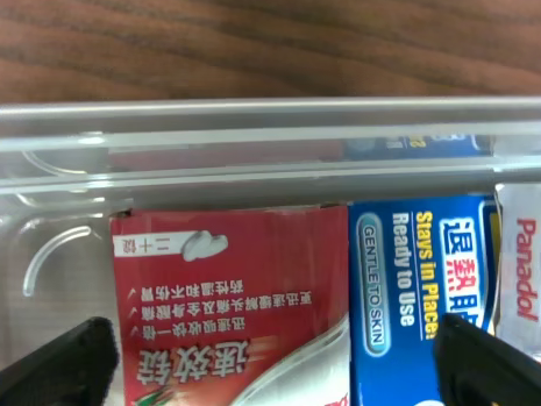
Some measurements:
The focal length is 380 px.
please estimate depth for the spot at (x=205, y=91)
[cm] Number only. 14
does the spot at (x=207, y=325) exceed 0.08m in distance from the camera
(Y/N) Y
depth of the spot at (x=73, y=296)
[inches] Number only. 5
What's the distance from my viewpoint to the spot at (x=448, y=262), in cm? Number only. 13
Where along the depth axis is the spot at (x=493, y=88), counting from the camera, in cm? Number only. 17
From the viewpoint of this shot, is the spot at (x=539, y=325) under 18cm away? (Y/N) Y
